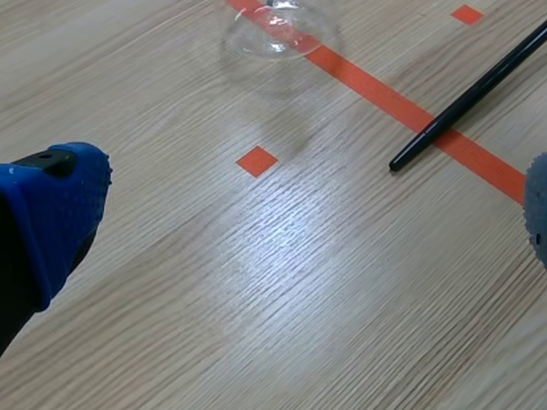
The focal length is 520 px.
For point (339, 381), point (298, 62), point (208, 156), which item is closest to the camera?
point (339, 381)

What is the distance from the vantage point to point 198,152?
0.34 metres

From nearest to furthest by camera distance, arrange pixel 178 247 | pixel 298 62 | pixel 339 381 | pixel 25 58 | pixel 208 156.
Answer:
pixel 339 381 < pixel 178 247 < pixel 208 156 < pixel 298 62 < pixel 25 58

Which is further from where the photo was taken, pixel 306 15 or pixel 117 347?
pixel 306 15

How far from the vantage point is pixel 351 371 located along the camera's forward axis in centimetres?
25.6

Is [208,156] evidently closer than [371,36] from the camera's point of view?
Yes

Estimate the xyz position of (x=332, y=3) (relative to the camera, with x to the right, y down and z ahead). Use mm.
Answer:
(43, -149, 373)

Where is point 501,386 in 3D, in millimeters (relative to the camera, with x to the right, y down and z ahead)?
(106, 85, 247)

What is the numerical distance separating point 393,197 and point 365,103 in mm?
80

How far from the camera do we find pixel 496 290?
0.897 ft

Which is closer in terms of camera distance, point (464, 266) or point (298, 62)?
point (464, 266)

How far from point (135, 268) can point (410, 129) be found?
194 mm

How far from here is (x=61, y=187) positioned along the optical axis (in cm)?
9.4

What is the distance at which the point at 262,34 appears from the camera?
1.212ft

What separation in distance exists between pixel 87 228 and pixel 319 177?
230 millimetres

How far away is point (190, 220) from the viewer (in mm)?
312

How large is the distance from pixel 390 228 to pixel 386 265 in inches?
0.94

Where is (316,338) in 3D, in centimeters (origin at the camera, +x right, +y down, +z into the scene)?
(2.2, 6.7, 26.7)

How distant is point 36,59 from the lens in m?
0.41

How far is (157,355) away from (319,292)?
0.09m

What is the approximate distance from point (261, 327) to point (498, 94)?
0.23m

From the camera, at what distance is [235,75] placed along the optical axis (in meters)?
0.38

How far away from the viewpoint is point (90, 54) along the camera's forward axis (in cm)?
41.0
